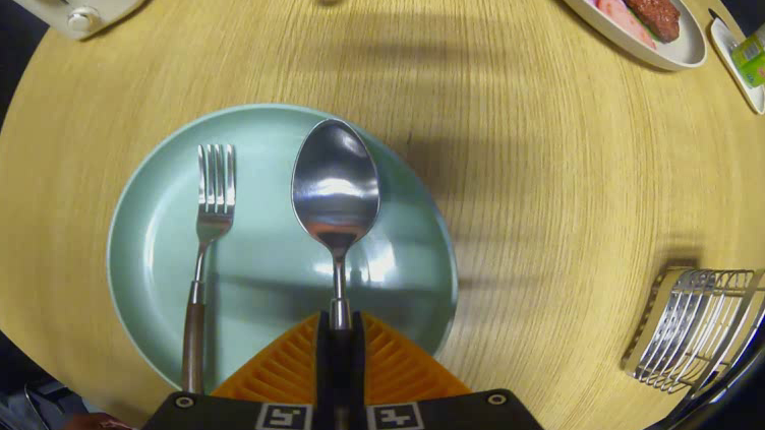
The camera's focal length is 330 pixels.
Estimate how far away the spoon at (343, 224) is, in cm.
15.3
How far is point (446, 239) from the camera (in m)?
0.150
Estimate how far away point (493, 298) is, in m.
0.169
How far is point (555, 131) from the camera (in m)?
0.182
